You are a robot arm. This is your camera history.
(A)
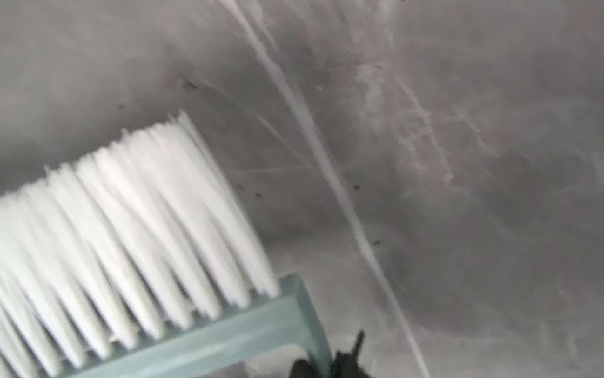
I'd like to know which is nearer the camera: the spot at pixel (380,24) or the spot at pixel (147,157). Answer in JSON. {"value": "spot at pixel (147,157)"}
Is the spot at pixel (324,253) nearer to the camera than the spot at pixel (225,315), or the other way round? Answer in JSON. {"value": "spot at pixel (225,315)"}
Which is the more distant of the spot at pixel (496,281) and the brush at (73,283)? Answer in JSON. {"value": "spot at pixel (496,281)"}
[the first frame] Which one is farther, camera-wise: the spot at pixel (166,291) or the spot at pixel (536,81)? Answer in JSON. {"value": "spot at pixel (536,81)"}
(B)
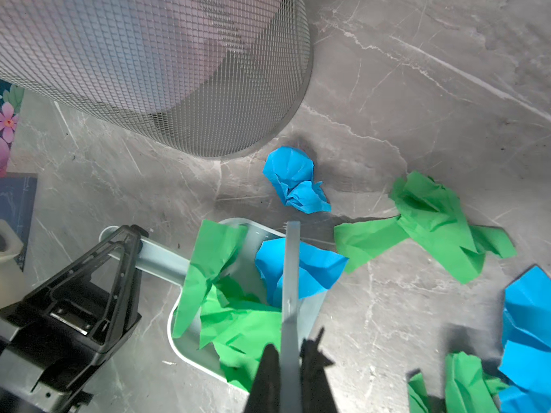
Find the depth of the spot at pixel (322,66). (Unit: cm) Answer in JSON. {"value_cm": 29.7}
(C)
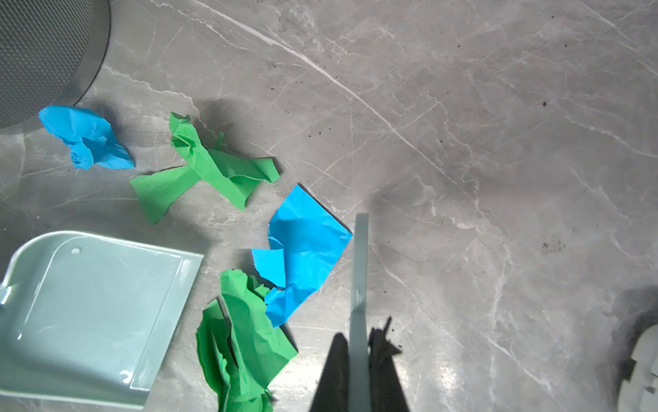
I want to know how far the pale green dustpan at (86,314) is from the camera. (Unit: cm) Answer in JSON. {"value_cm": 26.2}
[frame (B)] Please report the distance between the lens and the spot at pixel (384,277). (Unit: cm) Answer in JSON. {"value_cm": 25.3}
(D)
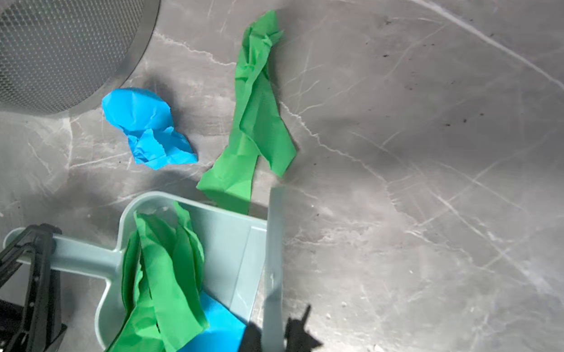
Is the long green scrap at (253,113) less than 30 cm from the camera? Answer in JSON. {"value": true}
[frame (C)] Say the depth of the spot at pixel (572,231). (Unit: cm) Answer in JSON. {"value_cm": 21.1}
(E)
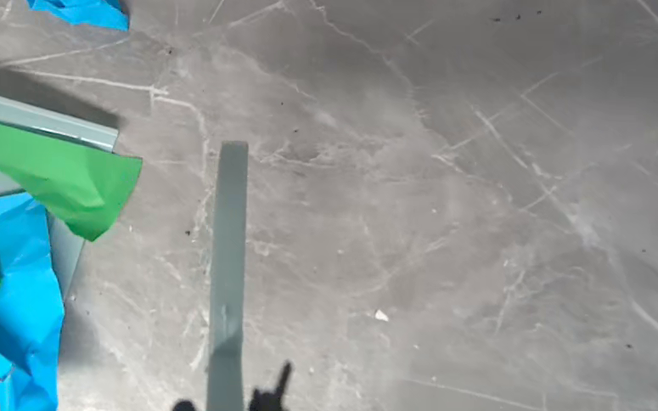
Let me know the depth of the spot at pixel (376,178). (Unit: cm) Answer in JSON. {"value_cm": 28.9}
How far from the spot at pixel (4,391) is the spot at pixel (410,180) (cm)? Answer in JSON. {"value_cm": 21.2}
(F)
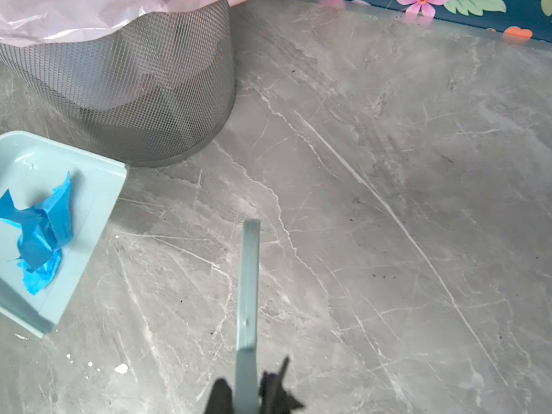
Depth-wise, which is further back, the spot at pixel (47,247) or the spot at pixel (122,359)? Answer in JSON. {"value": "spot at pixel (122,359)"}
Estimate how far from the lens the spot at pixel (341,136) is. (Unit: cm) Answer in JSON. {"value_cm": 44.4}
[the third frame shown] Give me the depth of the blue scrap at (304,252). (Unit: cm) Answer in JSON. {"value_cm": 24.5}
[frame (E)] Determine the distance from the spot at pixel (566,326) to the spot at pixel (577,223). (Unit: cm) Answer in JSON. {"value_cm": 4.5}
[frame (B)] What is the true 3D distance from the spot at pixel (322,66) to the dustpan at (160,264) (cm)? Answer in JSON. {"value_cm": 24.9}
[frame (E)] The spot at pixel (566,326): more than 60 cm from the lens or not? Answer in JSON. {"value": false}
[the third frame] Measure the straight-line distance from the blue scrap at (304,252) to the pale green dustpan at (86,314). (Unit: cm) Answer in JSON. {"value_cm": 20.2}
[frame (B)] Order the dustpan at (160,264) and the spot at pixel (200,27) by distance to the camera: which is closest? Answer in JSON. {"value": "spot at pixel (200,27)"}
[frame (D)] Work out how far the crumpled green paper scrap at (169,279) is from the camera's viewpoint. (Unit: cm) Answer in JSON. {"value_cm": 20.7}
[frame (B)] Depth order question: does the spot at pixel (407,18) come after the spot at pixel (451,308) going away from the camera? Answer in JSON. {"value": true}
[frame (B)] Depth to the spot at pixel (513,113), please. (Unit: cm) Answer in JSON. {"value_cm": 23.6}
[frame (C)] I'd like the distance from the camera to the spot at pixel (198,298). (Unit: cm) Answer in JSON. {"value_cm": 26.8}
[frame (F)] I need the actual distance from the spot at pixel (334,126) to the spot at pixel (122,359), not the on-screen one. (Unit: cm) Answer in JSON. {"value_cm": 35.0}
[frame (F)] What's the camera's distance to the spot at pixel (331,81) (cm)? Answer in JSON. {"value_cm": 47.0}
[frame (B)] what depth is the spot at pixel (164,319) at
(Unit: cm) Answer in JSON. {"value_cm": 32.0}
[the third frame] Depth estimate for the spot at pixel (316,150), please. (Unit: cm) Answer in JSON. {"value_cm": 25.6}
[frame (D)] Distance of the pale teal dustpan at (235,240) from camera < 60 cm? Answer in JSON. {"value": true}
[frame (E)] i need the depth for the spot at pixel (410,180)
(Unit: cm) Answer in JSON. {"value_cm": 29.1}
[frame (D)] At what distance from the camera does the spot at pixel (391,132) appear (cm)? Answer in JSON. {"value_cm": 21.3}
